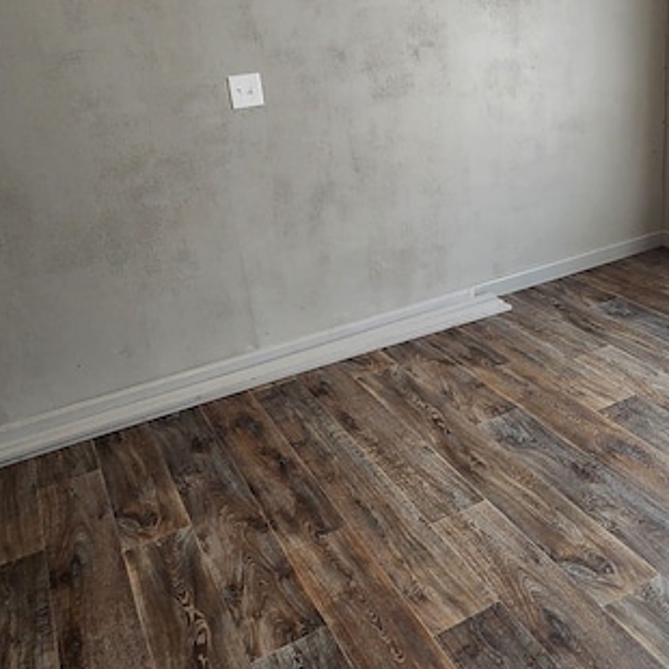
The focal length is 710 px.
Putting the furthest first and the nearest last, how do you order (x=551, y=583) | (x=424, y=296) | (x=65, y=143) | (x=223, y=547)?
1. (x=424, y=296)
2. (x=65, y=143)
3. (x=223, y=547)
4. (x=551, y=583)

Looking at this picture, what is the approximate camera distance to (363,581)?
2.00 m

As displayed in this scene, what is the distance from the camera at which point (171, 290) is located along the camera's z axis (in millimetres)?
2969

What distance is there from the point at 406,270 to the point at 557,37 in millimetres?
1372

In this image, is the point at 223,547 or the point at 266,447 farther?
the point at 266,447

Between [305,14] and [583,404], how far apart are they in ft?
6.17

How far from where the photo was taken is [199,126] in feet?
9.17

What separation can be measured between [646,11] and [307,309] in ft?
7.74

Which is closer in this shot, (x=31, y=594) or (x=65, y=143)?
(x=31, y=594)

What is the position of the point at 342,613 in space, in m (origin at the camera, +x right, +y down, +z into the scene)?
(0.03, 0.71, 1.91)

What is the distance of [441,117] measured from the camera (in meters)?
3.17

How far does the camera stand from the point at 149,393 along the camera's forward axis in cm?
304

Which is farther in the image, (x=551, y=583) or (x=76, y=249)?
(x=76, y=249)

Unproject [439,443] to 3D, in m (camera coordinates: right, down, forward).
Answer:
(0.38, 0.38, 2.53)

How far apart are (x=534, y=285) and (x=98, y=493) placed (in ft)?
7.49

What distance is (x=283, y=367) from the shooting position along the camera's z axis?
124 inches

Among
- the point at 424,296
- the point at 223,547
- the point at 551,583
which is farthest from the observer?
the point at 424,296

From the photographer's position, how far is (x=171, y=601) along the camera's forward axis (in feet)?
6.75

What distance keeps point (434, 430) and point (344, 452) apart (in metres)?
0.34

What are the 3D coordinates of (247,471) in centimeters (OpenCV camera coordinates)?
(-28, 46, 256)

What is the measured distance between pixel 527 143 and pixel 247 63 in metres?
1.45

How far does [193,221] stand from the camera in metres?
2.91

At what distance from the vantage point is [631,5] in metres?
3.37
